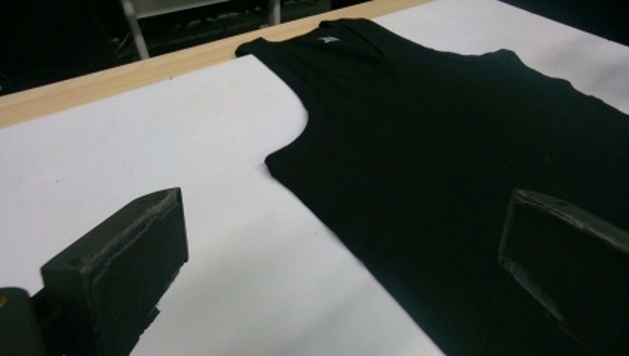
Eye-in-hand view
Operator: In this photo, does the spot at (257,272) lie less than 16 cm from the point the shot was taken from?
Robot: No.
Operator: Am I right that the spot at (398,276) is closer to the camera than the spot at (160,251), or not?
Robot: No.
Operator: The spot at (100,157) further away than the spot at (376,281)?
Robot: Yes.
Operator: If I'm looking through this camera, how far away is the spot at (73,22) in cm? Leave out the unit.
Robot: 113.2
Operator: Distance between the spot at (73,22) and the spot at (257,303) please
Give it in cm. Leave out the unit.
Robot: 139.2
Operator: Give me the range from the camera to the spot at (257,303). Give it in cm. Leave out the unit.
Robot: 19.5
